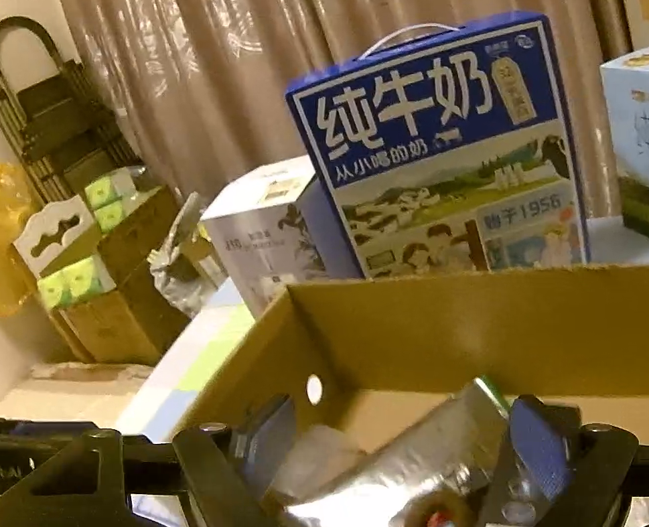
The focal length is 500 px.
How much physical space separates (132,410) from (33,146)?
1432 mm

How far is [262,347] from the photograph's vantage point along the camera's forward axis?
1.300ft

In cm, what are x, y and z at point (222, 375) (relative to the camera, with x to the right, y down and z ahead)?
(-7.7, 8.2, 36.0)

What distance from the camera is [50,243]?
1.424 m

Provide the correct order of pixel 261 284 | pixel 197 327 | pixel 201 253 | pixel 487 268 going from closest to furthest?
pixel 487 268
pixel 261 284
pixel 197 327
pixel 201 253

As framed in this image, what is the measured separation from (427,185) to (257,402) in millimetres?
227

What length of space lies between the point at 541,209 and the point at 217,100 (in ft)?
4.734

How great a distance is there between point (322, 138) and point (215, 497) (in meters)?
0.359

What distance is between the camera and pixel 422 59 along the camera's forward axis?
0.367 meters

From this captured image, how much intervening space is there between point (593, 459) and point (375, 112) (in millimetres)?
353

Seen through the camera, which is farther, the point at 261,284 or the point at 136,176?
the point at 136,176

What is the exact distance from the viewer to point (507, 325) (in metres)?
0.344

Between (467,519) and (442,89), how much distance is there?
31.6cm

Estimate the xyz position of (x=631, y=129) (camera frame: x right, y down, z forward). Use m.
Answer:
(0.312, -0.144, 0.435)

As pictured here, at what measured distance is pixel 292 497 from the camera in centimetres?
35.7

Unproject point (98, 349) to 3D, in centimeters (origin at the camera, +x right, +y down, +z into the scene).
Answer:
(-65.9, 23.6, 133.2)

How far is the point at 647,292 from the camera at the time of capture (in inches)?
10.71

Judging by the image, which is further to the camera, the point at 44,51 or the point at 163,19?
the point at 44,51

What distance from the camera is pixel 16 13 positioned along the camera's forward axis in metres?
1.574

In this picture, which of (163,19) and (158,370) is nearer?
(158,370)

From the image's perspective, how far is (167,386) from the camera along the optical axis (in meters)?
0.614

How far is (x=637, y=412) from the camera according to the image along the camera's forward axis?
313 mm

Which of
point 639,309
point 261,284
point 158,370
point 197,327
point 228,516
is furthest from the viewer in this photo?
point 197,327
